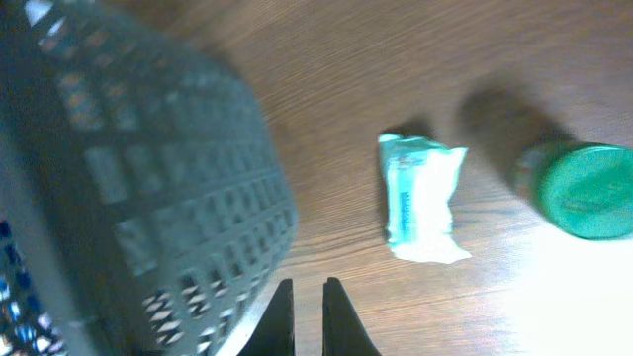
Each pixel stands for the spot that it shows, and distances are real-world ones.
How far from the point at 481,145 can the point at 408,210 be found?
0.307ft

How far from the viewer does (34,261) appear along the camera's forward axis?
0.344 feet

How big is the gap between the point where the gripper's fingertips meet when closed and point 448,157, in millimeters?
222

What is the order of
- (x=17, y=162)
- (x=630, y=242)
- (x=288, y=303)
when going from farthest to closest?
1. (x=630, y=242)
2. (x=17, y=162)
3. (x=288, y=303)

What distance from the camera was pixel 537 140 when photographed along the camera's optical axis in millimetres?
289

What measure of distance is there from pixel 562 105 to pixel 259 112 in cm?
29.6

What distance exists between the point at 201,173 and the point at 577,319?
0.363m

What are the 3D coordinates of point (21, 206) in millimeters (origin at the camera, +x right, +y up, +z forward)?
(-96, -10, 104)

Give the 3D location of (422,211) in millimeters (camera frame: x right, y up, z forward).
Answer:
(99, -31, 291)

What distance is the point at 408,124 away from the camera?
322 mm

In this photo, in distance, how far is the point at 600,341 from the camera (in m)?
0.298

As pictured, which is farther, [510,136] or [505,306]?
[505,306]

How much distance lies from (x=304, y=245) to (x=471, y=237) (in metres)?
0.181

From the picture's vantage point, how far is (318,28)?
336 millimetres

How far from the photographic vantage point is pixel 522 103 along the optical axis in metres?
0.289

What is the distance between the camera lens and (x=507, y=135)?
29.6 cm

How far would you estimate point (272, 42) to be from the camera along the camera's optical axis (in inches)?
13.97

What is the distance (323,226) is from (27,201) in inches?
11.41

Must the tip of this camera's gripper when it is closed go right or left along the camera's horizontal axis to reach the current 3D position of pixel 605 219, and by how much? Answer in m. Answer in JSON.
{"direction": "right", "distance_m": 0.196}

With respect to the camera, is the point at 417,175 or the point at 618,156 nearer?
the point at 618,156

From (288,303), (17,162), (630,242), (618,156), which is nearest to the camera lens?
(288,303)

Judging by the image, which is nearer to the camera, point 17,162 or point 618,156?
point 17,162

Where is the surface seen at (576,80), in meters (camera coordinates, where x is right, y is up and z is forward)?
(0.226, 0.083, 0.273)

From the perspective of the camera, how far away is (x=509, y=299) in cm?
31.7

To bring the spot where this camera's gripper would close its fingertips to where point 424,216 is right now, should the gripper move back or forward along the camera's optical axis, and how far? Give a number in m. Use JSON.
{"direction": "forward", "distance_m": 0.196}

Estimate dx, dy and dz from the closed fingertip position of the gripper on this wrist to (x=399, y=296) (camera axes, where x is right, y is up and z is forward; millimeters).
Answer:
(95, -97, 259)
